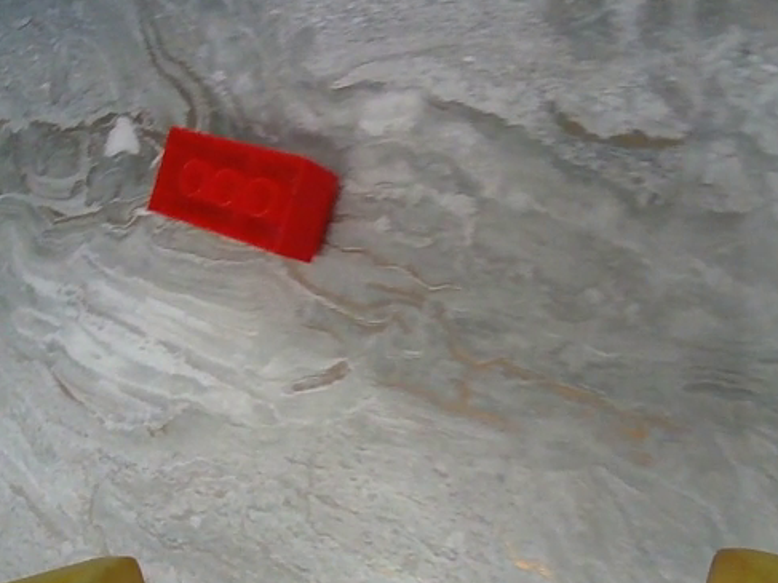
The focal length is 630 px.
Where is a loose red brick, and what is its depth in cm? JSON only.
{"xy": [243, 192], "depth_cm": 20.6}
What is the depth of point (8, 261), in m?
0.30
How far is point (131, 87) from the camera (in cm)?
26.7
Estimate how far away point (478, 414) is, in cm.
18.8
